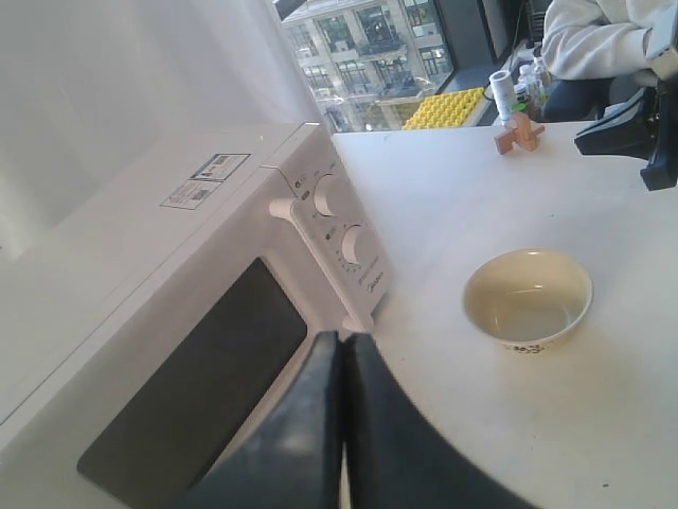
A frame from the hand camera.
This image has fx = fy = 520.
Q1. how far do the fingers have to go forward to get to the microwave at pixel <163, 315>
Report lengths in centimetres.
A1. The microwave at pixel <163, 315> is 28.0 cm ahead.

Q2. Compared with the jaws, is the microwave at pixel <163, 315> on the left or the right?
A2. Easy: left.

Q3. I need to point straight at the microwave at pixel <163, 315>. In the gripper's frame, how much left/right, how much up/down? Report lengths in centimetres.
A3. Go 14.5 cm to the left and 14.5 cm down.

